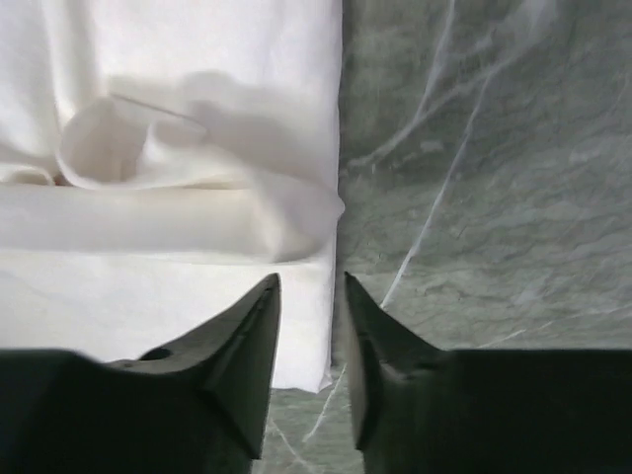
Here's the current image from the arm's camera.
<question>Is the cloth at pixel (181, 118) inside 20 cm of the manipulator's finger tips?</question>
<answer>yes</answer>
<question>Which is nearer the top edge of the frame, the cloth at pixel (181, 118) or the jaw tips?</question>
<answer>the cloth at pixel (181, 118)</answer>
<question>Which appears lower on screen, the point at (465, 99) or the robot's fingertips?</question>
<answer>the robot's fingertips</answer>
